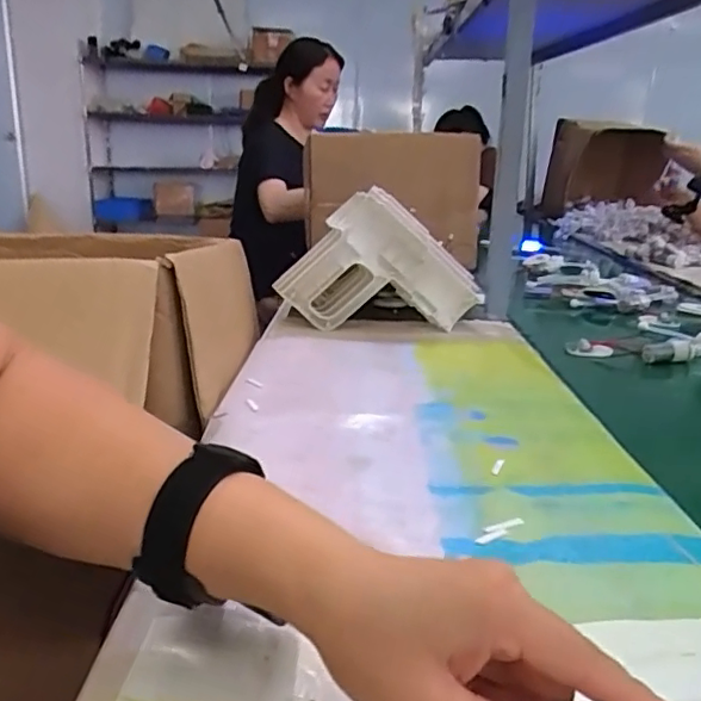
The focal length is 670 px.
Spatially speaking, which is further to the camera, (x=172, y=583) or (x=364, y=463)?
(x=364, y=463)

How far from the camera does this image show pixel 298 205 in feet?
5.322

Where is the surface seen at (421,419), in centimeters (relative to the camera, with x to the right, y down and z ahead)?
(6.5, 6.2, 61.3)

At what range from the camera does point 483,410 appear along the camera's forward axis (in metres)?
0.637

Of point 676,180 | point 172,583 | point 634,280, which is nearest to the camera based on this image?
point 172,583

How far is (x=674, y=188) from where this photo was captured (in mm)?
1750

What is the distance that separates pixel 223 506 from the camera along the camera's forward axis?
277 millimetres

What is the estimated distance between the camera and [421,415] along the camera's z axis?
620 mm

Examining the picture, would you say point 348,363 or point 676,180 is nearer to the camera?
point 348,363

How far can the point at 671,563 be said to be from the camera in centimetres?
39.6

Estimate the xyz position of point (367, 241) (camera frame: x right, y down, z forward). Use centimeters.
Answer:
(2.3, -14.5, 89.2)

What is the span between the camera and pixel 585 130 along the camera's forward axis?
219.8 centimetres

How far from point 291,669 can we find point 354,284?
65.2 centimetres

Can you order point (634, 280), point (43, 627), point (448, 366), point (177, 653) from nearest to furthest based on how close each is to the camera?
point (177, 653) → point (43, 627) → point (448, 366) → point (634, 280)

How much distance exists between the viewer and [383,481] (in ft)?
1.688

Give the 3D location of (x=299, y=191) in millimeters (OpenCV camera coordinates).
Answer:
(-127, -398, 1681)

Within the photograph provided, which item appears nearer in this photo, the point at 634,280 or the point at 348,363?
the point at 348,363

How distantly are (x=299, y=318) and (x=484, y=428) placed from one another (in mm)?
412

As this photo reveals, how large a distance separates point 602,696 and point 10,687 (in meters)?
0.592

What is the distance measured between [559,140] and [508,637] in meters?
2.384

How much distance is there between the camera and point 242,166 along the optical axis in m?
1.899

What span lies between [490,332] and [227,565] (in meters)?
0.691

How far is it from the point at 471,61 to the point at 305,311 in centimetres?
208.7
